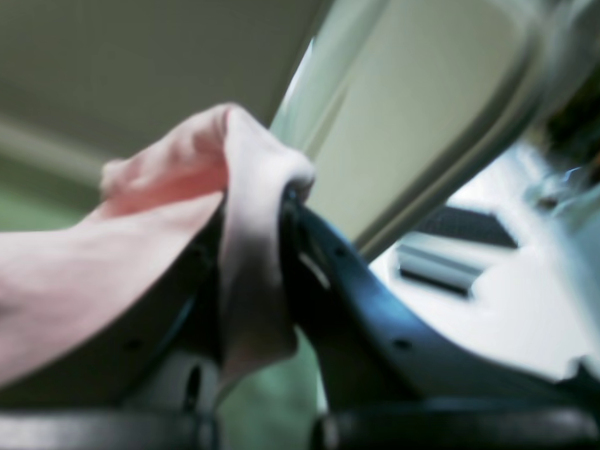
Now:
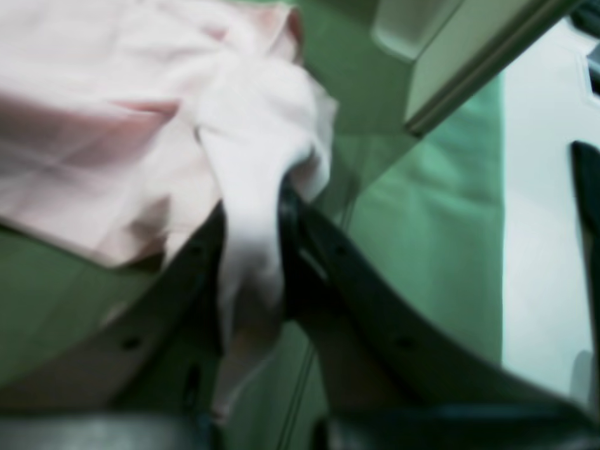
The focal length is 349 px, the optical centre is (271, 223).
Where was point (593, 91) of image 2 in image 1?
[404, 277]
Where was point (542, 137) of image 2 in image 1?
hidden
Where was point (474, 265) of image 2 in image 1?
out of view
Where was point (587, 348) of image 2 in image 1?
out of view
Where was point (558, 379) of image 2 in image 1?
out of view
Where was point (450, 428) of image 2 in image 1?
on the gripper
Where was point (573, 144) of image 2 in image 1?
hidden
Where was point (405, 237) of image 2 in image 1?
out of view
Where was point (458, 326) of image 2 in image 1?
out of view
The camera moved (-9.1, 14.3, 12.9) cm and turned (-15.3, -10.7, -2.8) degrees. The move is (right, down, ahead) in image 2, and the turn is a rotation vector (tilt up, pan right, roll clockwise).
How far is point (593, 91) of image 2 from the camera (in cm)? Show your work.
Same point in image 1: (404, 277)
Lens distortion: too large to triangulate
Estimated depth ≈ 49.5 cm
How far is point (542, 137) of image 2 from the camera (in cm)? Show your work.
Same point in image 1: hidden, so can't triangulate
Estimated depth ≈ 42.4 cm
